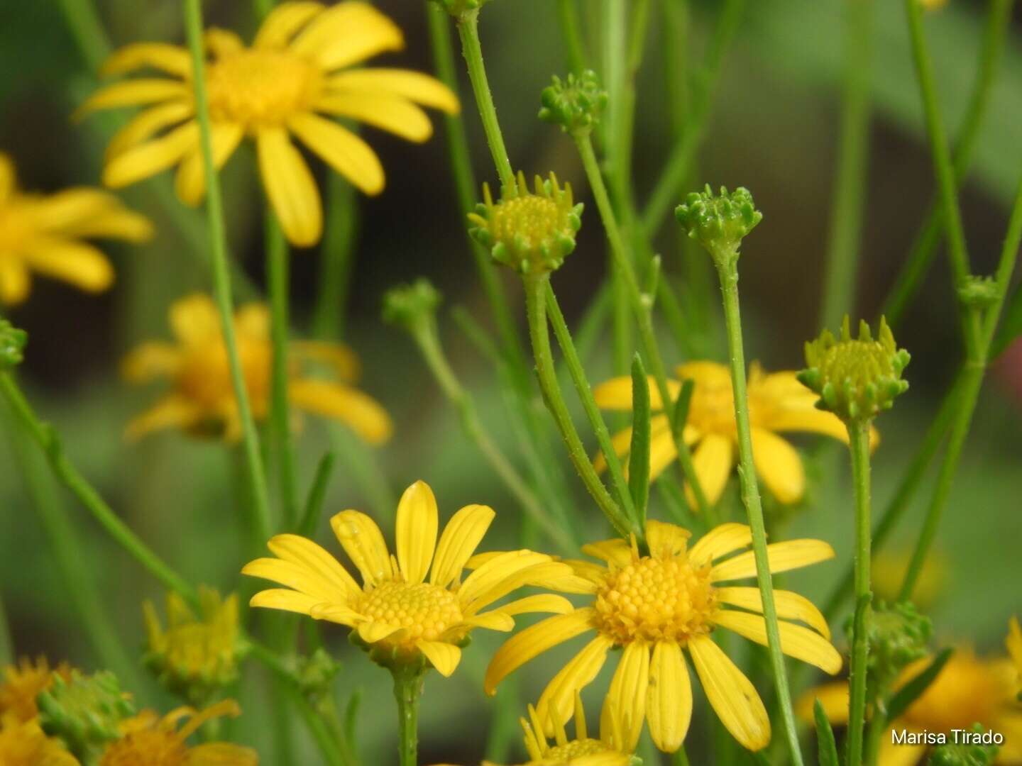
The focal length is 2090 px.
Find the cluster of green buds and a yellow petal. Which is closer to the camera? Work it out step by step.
Cluster of green buds: at (194, 645), depth: about 16.5 cm
Yellow petal: at (397, 86), depth: about 19.1 cm
Depths: 16.5 < 19.1
Closer to the camera: cluster of green buds
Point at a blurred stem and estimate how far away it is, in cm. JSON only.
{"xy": [639, 315], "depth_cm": 15.6}
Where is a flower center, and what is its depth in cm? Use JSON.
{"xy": [655, 601], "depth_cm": 14.8}
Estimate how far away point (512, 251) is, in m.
0.143
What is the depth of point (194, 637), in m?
0.165
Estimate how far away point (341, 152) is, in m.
0.185
